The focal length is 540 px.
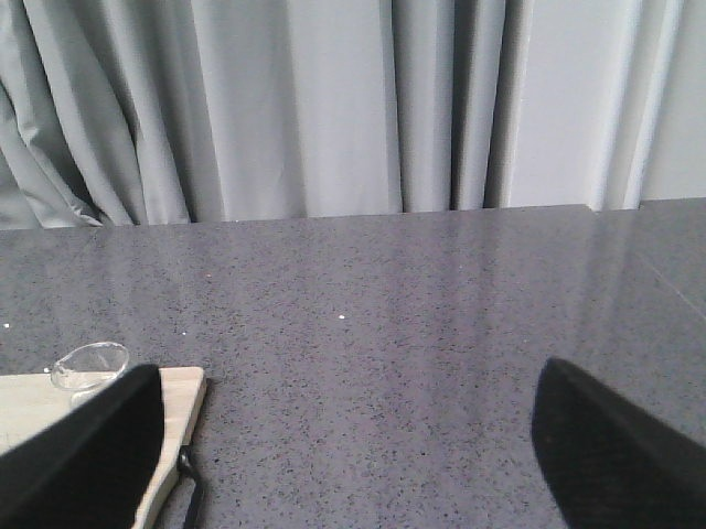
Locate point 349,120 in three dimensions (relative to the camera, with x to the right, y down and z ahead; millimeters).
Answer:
(-11, -170, 694)

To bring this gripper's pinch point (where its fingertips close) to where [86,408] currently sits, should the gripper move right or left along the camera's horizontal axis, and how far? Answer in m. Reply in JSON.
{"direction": "left", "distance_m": 0.046}

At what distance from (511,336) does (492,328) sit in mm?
19

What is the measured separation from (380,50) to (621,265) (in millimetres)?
372

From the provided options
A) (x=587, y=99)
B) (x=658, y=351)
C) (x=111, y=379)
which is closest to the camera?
(x=111, y=379)

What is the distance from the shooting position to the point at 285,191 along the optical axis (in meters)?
0.741

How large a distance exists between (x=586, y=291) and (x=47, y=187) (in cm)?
66.9

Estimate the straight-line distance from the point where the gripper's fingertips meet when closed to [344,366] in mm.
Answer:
361

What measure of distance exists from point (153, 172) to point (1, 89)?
188 mm

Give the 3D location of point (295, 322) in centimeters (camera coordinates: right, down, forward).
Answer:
(-6.1, 6.9, 53.3)

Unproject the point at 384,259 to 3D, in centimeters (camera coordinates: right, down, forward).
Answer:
(3.2, 0.8, 63.9)

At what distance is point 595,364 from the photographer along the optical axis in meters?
0.463

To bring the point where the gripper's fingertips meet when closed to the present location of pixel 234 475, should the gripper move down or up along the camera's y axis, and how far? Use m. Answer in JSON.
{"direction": "down", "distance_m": 0.122}

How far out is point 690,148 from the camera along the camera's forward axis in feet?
2.372

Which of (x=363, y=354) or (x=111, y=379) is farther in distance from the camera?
(x=363, y=354)

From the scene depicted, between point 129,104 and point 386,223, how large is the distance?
1.188 feet

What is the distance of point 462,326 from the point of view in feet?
1.696

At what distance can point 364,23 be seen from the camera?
2.085 ft

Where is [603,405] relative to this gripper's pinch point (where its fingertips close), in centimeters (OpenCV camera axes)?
(4.1, -0.6, -2.5)

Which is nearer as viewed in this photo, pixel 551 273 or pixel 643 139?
pixel 551 273

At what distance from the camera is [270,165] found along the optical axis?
719 millimetres

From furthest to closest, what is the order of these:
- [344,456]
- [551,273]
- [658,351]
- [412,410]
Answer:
[551,273]
[658,351]
[412,410]
[344,456]

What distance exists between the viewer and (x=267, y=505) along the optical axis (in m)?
0.354

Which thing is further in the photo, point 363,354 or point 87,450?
point 363,354

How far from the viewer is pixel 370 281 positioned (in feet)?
1.960

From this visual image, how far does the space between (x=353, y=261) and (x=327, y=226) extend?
0.341 feet

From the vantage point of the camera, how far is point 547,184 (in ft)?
2.442
